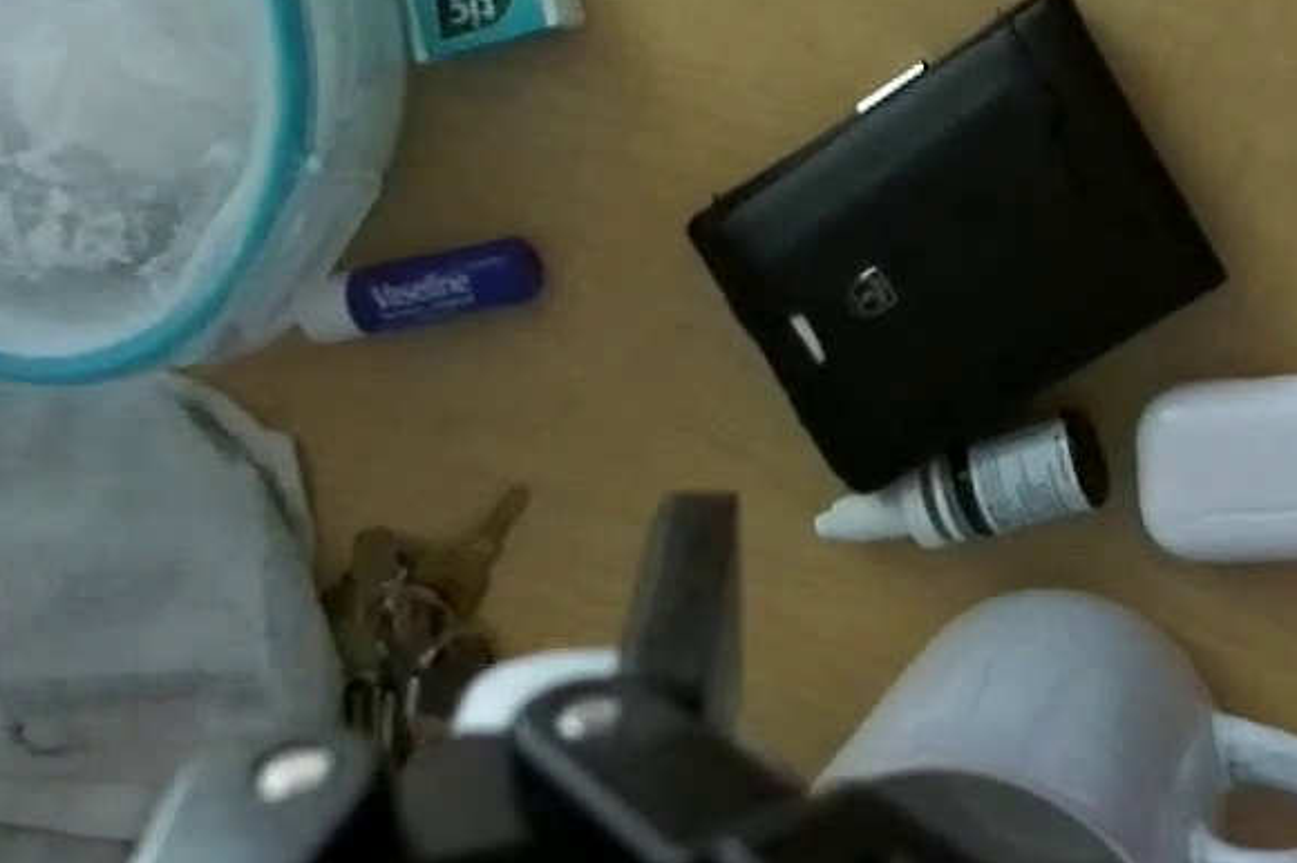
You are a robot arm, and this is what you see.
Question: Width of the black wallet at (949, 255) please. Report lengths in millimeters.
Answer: about 106 millimeters

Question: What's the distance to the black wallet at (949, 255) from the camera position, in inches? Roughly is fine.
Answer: about 15 inches

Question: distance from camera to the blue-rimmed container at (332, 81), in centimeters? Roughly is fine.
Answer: about 38 centimeters

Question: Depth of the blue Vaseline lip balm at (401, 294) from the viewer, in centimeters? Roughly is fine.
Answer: about 44 centimeters

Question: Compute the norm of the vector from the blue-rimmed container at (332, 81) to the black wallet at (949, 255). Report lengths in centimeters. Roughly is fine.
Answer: about 15 centimeters

